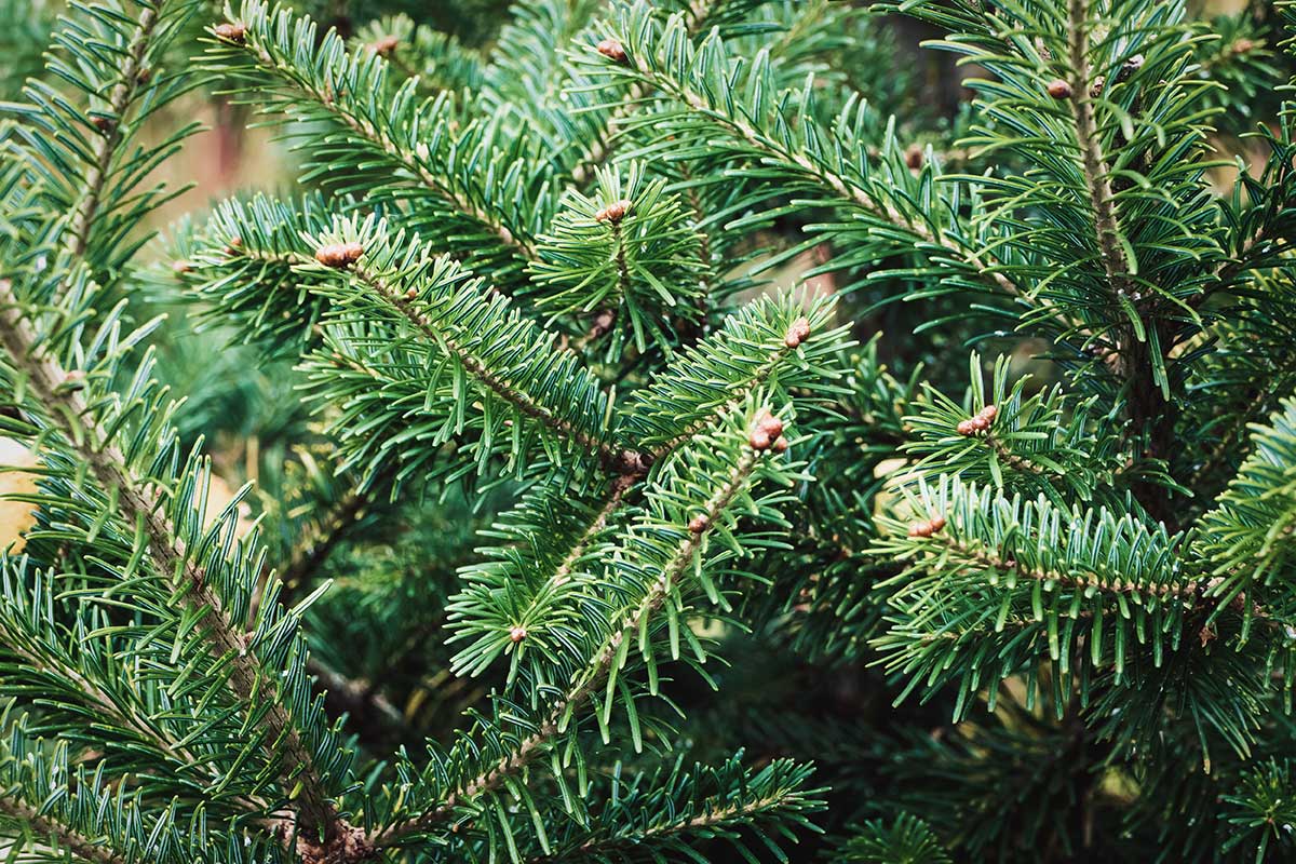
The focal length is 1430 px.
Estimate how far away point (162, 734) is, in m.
0.439
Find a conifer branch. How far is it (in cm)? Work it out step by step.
Location: (824, 175)
Endpoints: (634, 63), (1023, 292)
Apparent size = sqrt((1023 - 634)**2 + (292 - 63)**2) = 451 px
Physical size ~ 15.3 cm
Distance from the camera = focal length * physical size / apparent size = 1430 * 15.3 / 451 = 48.5 cm
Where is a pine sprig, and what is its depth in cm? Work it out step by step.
Location: (466, 349)
Endpoints: (315, 238), (631, 470)
Apparent size = sqrt((631 - 315)**2 + (470 - 238)**2) = 392 px
Physical size ~ 12.3 cm
Distance from the camera = focal length * physical size / apparent size = 1430 * 12.3 / 392 = 44.9 cm
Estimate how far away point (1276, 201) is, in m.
0.443
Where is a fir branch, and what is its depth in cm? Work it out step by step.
Location: (585, 677)
Endpoints: (395, 845), (757, 456)
Apparent size = sqrt((757 - 395)**2 + (845 - 456)**2) = 531 px
Physical size ~ 15.9 cm
Distance from the camera = focal length * physical size / apparent size = 1430 * 15.9 / 531 = 42.8 cm
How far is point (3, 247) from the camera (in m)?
0.379
